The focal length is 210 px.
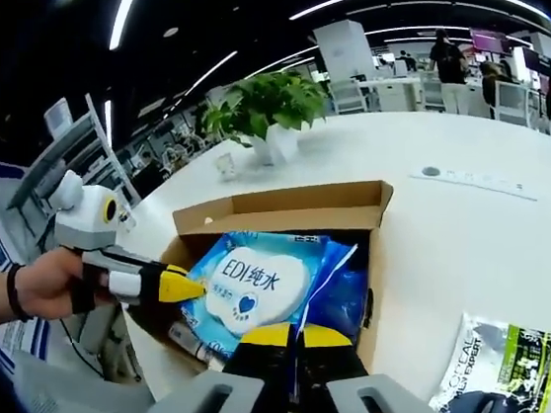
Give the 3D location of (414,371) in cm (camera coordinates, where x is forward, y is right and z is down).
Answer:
(11.1, 12.1, 14.5)

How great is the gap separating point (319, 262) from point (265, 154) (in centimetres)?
57.4

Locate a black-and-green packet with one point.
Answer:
(493,371)

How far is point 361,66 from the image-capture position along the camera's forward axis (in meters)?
3.981

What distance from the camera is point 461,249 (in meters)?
0.183

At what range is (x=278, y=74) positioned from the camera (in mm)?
534

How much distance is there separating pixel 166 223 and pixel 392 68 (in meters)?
5.694

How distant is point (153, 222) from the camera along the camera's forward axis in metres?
0.735

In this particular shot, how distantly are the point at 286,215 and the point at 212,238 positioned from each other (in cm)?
11.3

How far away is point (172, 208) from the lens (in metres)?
0.760

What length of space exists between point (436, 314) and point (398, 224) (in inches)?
5.91

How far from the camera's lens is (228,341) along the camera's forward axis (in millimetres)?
126

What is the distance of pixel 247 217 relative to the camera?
0.356 meters

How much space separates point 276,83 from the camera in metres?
0.527

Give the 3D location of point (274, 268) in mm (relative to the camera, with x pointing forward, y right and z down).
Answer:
(150, -1, 46)

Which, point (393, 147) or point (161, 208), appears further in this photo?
point (161, 208)

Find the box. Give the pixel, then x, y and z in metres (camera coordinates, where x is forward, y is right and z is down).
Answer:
(296, 203), at (0.365, 0.037, -0.006)

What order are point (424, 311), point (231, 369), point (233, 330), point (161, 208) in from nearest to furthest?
1. point (231, 369)
2. point (233, 330)
3. point (424, 311)
4. point (161, 208)

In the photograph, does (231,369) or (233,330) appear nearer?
(231,369)
